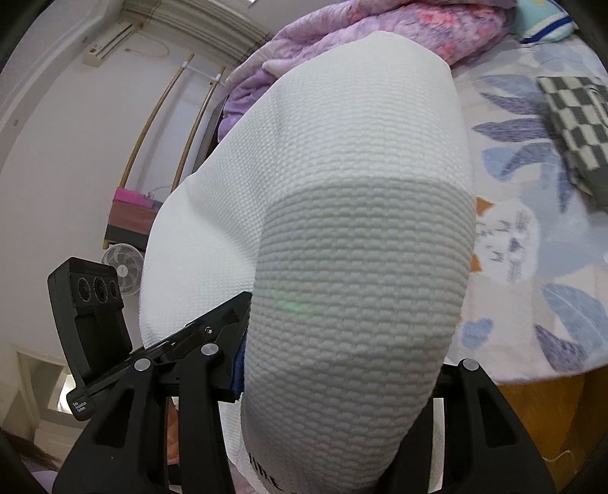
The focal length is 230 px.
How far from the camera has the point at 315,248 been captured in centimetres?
7.0

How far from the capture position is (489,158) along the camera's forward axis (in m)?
0.369

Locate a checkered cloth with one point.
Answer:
[577,122]

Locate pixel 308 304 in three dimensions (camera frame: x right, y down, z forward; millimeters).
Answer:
(1, 16, 66)

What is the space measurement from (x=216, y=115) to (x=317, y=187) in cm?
264.6

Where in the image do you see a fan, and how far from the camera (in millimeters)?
(123, 270), 1303 millimeters

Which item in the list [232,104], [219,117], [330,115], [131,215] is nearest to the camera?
[330,115]

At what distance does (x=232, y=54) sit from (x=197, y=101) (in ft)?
3.277

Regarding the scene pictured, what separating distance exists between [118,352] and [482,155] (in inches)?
25.67

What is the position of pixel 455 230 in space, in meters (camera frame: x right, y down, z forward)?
(0.048, -0.005, 0.063)

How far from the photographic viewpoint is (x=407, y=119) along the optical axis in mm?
71

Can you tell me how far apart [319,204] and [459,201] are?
0.049 m

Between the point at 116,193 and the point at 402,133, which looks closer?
the point at 402,133

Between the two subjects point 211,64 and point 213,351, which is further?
point 211,64

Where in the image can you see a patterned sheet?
(532, 236)

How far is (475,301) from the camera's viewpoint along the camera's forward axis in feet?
1.131

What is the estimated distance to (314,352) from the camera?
0.061 meters

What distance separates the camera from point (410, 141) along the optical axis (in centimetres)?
6.9

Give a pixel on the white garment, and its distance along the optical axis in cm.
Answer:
(361, 228), 6.5 cm

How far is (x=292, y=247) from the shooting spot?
0.075 metres

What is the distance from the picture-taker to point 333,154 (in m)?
0.076
